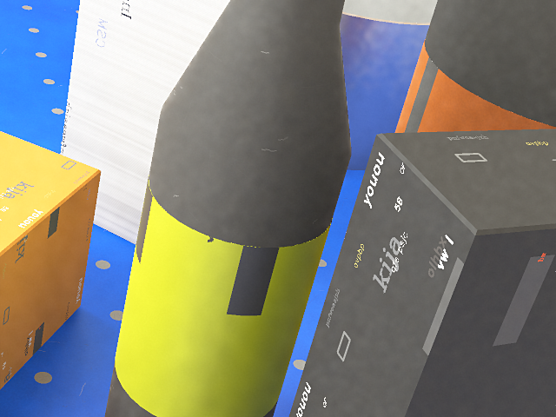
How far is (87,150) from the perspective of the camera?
1.571 ft

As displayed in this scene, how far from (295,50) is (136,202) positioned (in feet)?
0.70

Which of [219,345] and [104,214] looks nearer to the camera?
[219,345]

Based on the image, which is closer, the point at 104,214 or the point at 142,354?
the point at 142,354

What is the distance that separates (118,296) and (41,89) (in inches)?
7.78

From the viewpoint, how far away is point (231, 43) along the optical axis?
0.28 metres

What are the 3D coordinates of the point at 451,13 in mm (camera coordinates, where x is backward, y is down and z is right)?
(-337, -65, 57)

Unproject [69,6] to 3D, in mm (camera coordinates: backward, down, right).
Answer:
(-715, -142, -147)

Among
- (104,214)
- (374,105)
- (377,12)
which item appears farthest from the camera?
(377,12)

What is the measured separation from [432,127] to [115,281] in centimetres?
18.0

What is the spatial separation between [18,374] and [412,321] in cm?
21.5

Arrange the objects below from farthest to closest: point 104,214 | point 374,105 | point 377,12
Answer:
point 377,12 → point 374,105 → point 104,214

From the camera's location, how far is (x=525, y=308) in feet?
0.77

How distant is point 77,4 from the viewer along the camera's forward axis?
0.72m

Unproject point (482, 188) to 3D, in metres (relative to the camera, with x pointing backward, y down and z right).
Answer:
(-0.228, -0.004, 0.046)

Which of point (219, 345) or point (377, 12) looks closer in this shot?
point (219, 345)

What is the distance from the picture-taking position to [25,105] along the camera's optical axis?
1.904 ft

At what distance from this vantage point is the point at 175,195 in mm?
300

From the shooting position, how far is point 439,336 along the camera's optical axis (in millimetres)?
226

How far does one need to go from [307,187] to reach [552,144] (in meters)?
0.07

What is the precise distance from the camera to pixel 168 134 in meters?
0.30

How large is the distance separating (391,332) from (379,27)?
337 millimetres

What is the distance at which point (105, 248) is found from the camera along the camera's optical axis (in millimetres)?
481
